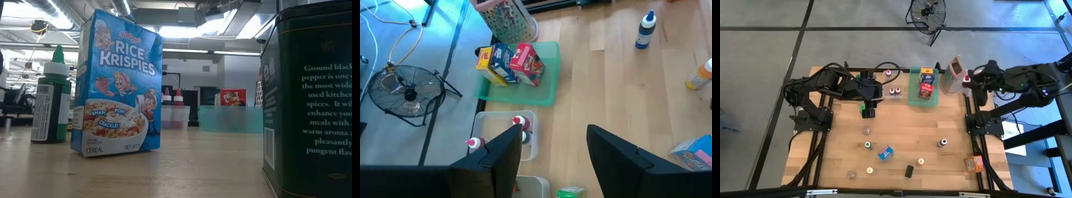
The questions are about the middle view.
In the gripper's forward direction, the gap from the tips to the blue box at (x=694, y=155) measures 14.3 cm.
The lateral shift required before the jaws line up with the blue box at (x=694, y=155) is 24.3 cm to the right.
